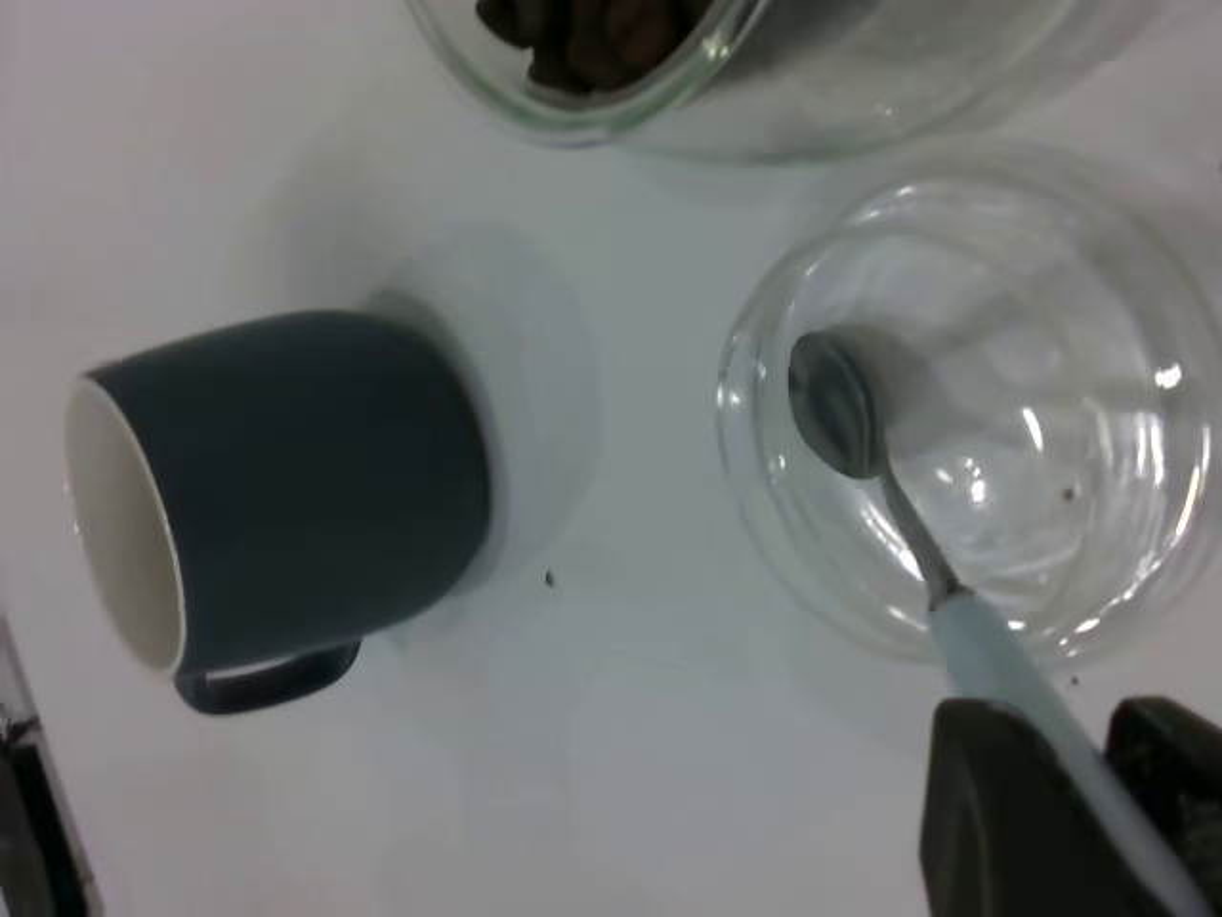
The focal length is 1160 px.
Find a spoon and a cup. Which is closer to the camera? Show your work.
Spoon: at (837, 392), depth: about 21.7 cm
Cup: at (277, 476), depth: about 27.6 cm
Depths: 21.7 < 27.6
Closer: spoon
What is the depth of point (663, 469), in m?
0.265
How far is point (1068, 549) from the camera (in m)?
0.195
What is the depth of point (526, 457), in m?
0.305
